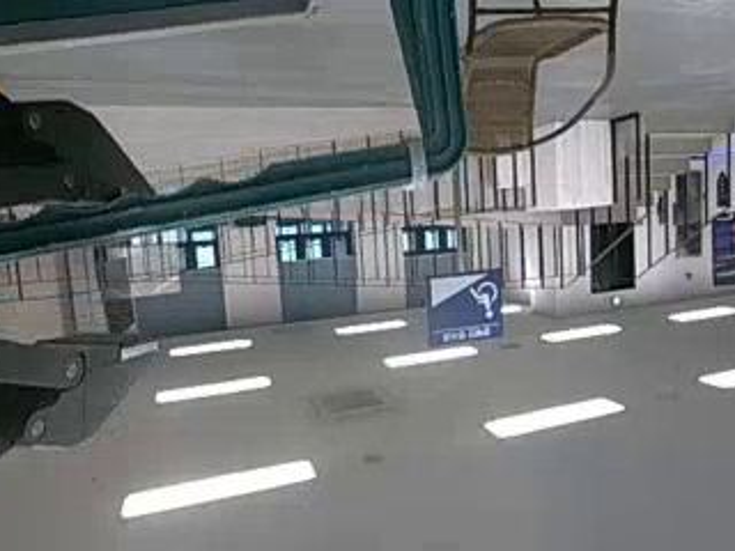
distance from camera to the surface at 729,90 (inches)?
167.0
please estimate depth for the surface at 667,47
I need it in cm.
306.2
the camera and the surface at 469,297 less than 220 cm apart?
no
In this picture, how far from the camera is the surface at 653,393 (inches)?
172.0
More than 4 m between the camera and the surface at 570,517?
no
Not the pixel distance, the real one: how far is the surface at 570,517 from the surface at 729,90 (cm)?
380.9
